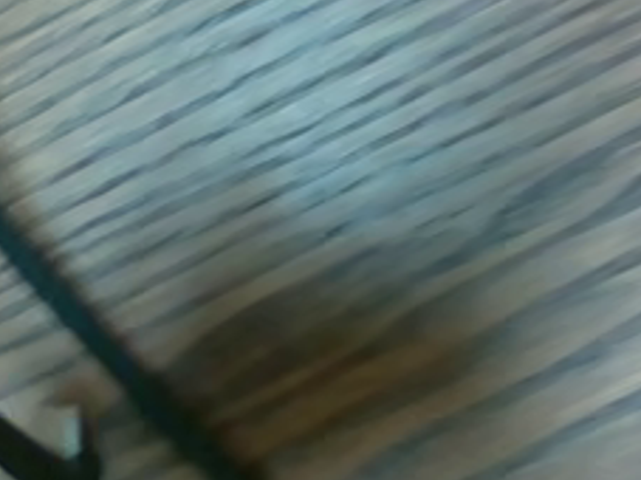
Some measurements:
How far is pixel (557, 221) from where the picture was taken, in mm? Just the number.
138
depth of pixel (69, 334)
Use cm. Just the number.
13.5
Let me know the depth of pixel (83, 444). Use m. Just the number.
0.134
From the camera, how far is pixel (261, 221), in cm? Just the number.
13.6
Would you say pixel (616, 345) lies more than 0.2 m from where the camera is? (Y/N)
N
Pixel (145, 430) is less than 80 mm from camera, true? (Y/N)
N
